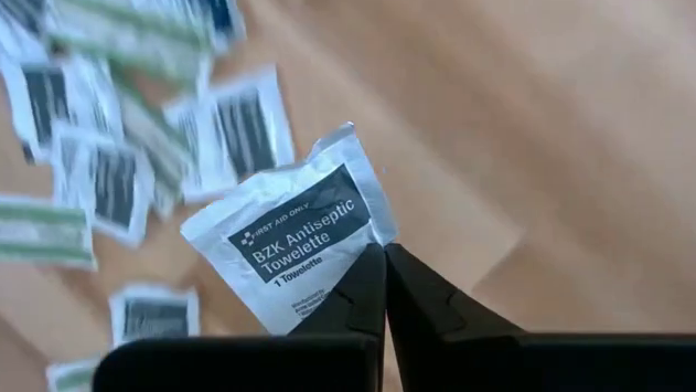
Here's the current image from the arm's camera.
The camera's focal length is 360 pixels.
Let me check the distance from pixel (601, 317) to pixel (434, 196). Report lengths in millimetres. 90
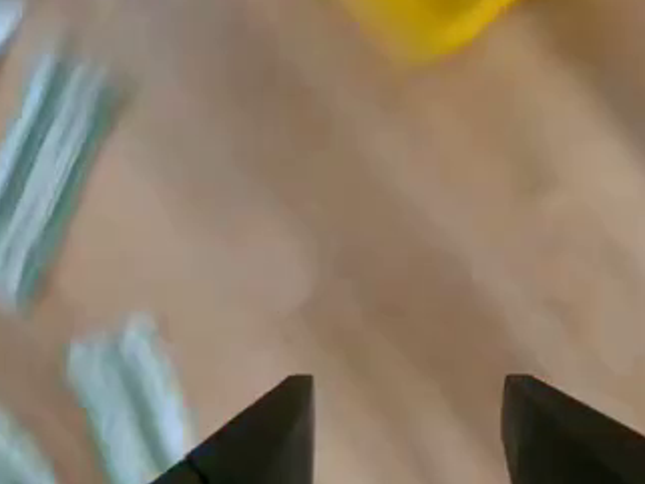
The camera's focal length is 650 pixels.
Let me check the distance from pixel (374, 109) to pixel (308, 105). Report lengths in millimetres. 21
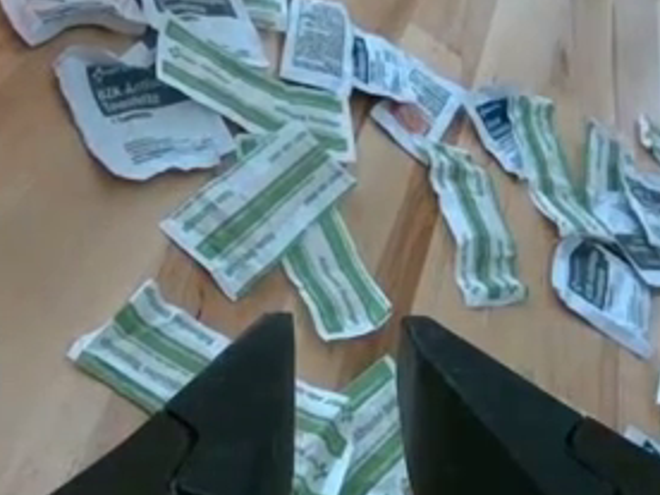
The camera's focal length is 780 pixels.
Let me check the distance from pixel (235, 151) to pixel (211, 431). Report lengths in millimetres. 215
